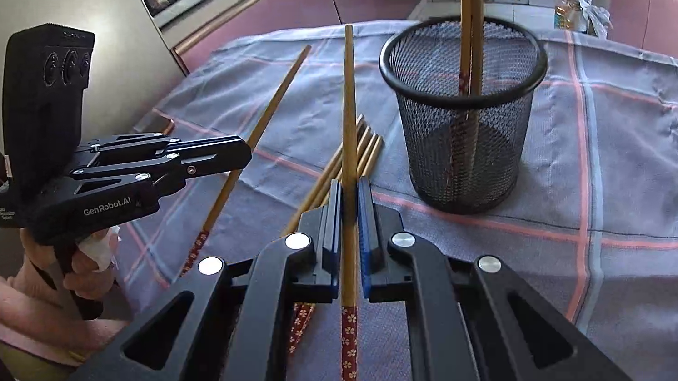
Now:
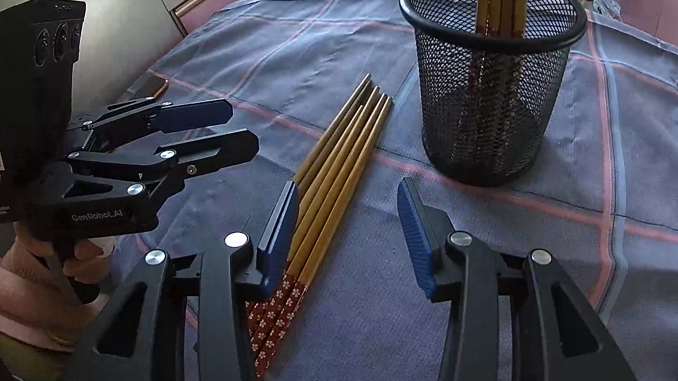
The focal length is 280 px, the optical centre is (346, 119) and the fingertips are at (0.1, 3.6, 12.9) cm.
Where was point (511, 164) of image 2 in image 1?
[488, 193]
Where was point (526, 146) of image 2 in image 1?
[500, 177]
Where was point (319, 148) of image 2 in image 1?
[318, 187]
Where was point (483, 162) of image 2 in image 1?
[461, 194]
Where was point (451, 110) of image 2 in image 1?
[432, 148]
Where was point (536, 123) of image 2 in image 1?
[505, 157]
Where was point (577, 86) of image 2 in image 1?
[556, 110]
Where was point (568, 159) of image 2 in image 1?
[546, 183]
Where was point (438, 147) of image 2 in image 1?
[422, 182]
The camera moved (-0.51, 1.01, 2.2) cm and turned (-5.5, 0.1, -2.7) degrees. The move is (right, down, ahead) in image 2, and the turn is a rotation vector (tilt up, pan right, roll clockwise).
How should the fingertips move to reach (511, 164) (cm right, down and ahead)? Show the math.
In image 1: (488, 193)
Lens distortion: too large to triangulate
Depth by eye ≈ 13.0 cm
Right of the camera ≈ 8.8 cm
Down from the camera ≈ 2.4 cm
From the fingertips = (right, down, depth) − fingertips = (8.8, 2.4, 13.0) − (0.1, 3.6, 12.9) = (8.7, -1.2, 0.1) cm
Would closing now pinch that exact spot? no
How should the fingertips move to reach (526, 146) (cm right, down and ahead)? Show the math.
In image 1: (500, 177)
Lens distortion: too large to triangulate
Depth by eye ≈ 12.2 cm
Right of the camera ≈ 9.3 cm
Down from the camera ≈ 1.4 cm
From the fingertips = (right, down, depth) − fingertips = (9.3, 1.4, 12.2) − (0.1, 3.6, 12.9) = (9.2, -2.2, -0.7) cm
Would closing now pinch that exact spot? no
